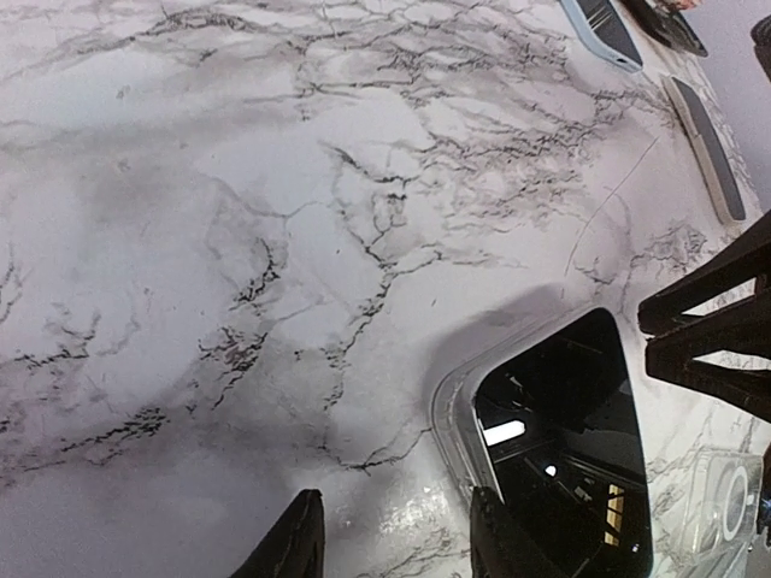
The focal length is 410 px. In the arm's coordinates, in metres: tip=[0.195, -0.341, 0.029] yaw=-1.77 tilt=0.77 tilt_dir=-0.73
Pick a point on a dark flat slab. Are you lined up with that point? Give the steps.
Dark flat slab: at (705, 145)
Going straight down, the gripper lands at: (368, 492)
Gap right in the picture ~ 0.309 m
Gap up in the picture ~ 0.216 m
Picture right, in the arm's axes = (cos(yaw), sin(yaw)) = (cos(-1.77), sin(-1.77)) = (-0.198, -0.980)
Picture up, in the arm's axes = (-sin(yaw), cos(yaw)) = (0.980, -0.198)
Move = gap right * picture right + gap up * picture up = 0.309 * (-0.198, -0.980) + 0.216 * (0.980, -0.198) = (0.150, -0.346) m
Goal = tip + move = (0.195, -0.341) + (0.150, -0.346) = (0.345, -0.687) m
Length of the move = sqrt(0.150**2 + (-0.346)**2) = 0.377 m
Lined up (within 0.02 m)? 0.377 >= 0.02, so no
